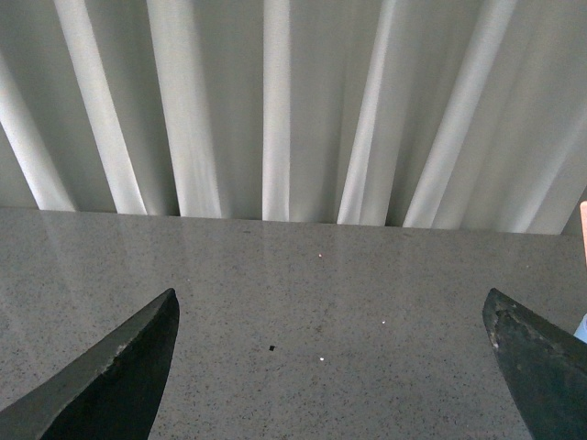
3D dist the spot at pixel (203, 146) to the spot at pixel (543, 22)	0.494 m
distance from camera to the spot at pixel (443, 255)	0.578 m
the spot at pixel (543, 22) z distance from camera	0.468 m
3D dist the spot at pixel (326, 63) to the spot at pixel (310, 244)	0.273 m
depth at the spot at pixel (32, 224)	0.637 m
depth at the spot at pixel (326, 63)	0.518 m
